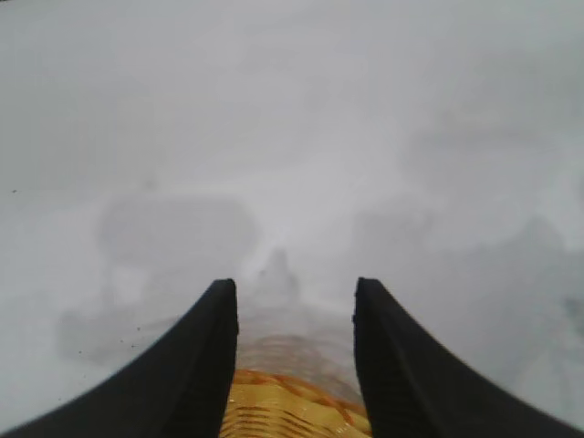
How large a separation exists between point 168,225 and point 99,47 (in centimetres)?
10.9

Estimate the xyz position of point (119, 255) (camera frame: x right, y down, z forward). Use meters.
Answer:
(-0.094, 0.025, 0.249)

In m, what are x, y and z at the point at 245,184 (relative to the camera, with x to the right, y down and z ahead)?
(-0.030, -0.012, 0.263)

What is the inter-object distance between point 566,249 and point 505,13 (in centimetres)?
15.2

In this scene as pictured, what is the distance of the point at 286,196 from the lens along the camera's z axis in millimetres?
265

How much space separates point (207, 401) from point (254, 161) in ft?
0.62

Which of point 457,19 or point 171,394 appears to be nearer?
point 171,394

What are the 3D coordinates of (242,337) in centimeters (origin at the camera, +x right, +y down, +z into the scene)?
(-2.9, 6.9, 25.0)

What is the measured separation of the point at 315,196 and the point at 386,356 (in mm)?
178

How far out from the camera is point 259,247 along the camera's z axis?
0.26 m

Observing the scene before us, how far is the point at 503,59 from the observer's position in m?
0.29

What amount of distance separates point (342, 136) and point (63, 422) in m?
0.23

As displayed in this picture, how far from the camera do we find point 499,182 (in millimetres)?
282

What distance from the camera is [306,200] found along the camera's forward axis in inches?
10.45

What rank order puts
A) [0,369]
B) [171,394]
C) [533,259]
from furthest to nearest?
[533,259] → [0,369] → [171,394]

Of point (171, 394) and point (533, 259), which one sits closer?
point (171, 394)

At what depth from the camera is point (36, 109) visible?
0.26 meters

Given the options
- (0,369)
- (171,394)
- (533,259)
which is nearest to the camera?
(171,394)

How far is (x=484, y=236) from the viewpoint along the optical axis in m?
0.27

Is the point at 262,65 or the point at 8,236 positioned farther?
the point at 262,65

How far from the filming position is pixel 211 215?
25.8cm

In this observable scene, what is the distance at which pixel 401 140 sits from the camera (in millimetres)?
278

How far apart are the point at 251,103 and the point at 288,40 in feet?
0.15
